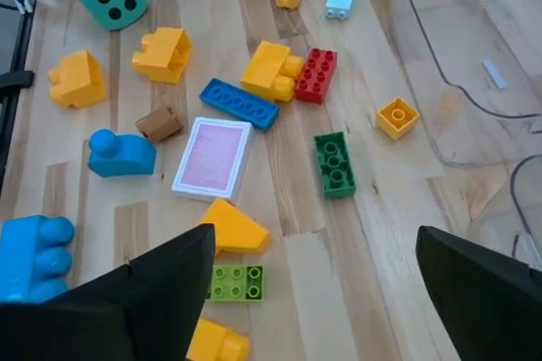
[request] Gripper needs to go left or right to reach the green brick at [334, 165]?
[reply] Right
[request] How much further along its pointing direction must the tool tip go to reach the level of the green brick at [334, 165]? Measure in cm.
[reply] 23.1 cm
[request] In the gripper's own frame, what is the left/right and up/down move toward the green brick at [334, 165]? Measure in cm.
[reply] 3.8 cm to the right, 4.9 cm down
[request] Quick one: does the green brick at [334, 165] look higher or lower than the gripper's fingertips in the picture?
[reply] Higher
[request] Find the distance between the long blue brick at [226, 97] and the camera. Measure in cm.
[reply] 39.6 cm
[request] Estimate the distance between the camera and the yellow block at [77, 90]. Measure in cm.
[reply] 40.2 cm
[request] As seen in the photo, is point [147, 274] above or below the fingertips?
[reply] Below
